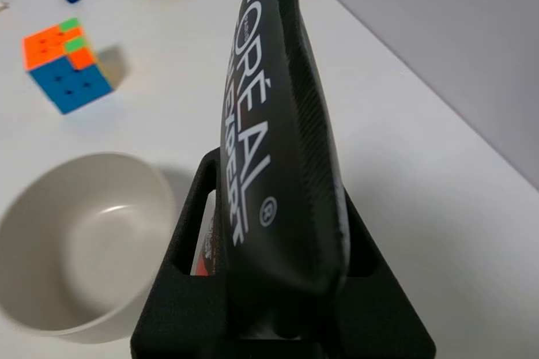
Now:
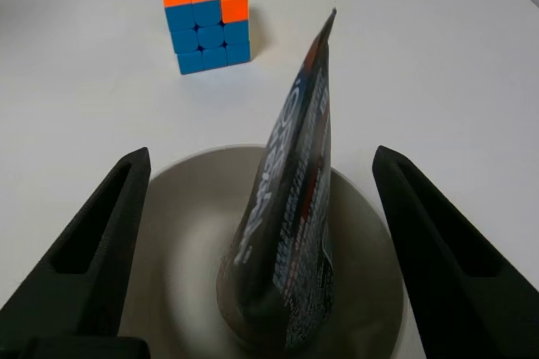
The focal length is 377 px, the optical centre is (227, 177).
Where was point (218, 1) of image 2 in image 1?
[66, 56]
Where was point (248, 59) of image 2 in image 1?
[110, 89]
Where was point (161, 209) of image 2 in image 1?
[36, 214]
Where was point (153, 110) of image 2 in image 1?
[45, 147]
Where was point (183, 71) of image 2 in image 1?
[63, 111]
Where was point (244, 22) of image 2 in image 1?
[93, 65]
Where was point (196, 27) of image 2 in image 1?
[58, 78]
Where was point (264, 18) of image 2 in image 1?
[122, 52]
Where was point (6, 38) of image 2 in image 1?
out of view
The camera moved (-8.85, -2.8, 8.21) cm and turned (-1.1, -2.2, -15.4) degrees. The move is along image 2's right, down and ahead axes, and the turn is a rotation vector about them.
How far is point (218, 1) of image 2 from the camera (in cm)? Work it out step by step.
Match in image 1: (66, 56)
Lens distortion: small
With the camera's turn undone = (66, 56) rotated by (1.1, 2.2, 15.4) degrees = (120, 13)
Parallax in x = 120 - 218 = -98 px
Pixels from centre = 120 - 227 = -107 px
Depth = (focal length * move right - pixels from centre * move ahead) / parallax = (377 * (-8.85) - (-107) * 8.21) / (-98) = (-3336.45 - (-878.47)) / (-98) = -2457.98 / (-98) = 25.1 cm
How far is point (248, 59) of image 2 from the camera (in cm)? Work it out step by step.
Match in image 1: (110, 89)
Lens distortion: small
With the camera's turn undone = (110, 89) rotated by (1.1, 2.2, 15.4) degrees = (153, 56)
Parallax in x = 153 - 248 = -95 px
Pixels from centre = 153 - 227 = -74 px
Depth = (focal length * move right - pixels from centre * move ahead) / parallax = (377 * (-8.85) - (-74) * 8.21) / (-95) = (-3336.45 - (-607.54)) / (-95) = -2728.91 / (-95) = 28.7 cm
